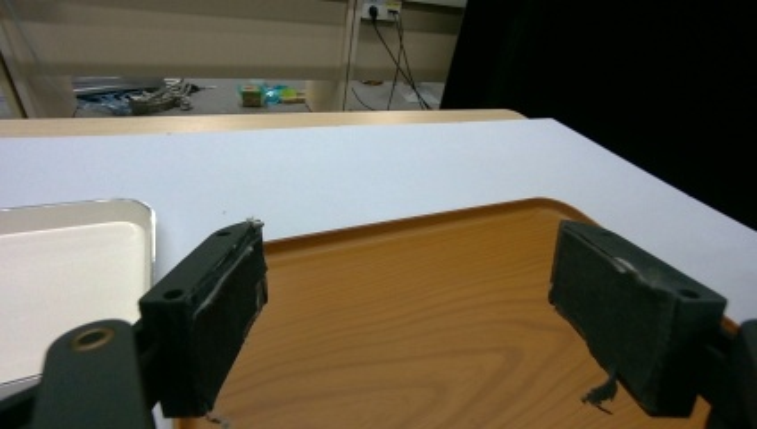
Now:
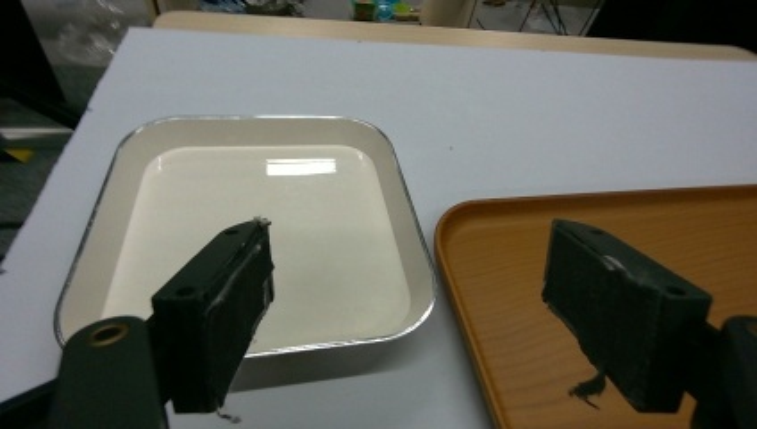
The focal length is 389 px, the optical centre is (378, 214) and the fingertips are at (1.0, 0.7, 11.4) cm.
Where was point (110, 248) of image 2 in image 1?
out of view
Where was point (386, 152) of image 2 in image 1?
[148, 222]
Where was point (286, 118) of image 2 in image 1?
[60, 205]
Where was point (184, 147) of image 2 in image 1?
out of view
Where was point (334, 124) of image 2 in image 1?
[109, 204]
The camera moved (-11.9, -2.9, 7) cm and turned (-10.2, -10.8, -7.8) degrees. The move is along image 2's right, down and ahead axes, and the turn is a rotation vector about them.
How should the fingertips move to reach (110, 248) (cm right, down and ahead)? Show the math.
Same point in image 1: out of view, so can't triangulate
Depth ≈ 18.5 cm
Right of the camera ≈ -12.9 cm
Down from the camera ≈ 1.6 cm
From the fingertips = (right, down, depth) - fingertips = (-12.9, 1.6, 18.5) - (1.0, 0.7, 11.4) = (-13.9, 0.9, 7.1) cm
Between the fingers? no
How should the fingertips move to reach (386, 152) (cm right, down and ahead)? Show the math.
Same point in image 1: (148, 222)
Lens distortion: small
With the camera's turn undone = (148, 222) rotated by (10.2, 10.8, 7.8) degrees = (240, 130)
Disparity in x = 240 - 386 = -146 px
Pixels from centre = 240 - 378 = -138 px
Depth = (focal length * move right - pixels from centre * move ahead) / disparity = (389 * (-11.9) - (-138) * 7) / (-146) = (-4629.1 - (-966)) / (-146) = -3663.1 / (-146) = 25.1 cm
Right of the camera = (x - centre x) * depth / focal length = (386 - 378) * 25.1 / 389 = 0.5 cm
Down from the camera = (y - centre y) * depth / focal length = (152 - 214) * 25.1 / 389 = -4.0 cm
From the fingertips = (right, down, depth) - fingertips = (0.5, -4.0, 25.1) - (1.0, 0.7, 11.4) = (-0.5, -4.7, 13.7) cm
Between the fingers? no
